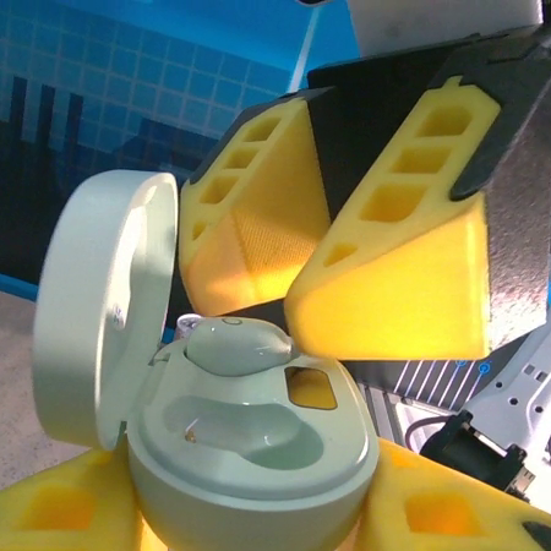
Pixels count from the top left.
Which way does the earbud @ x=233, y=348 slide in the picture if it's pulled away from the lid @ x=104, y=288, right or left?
Right
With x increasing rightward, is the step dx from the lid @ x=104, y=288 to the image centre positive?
Yes
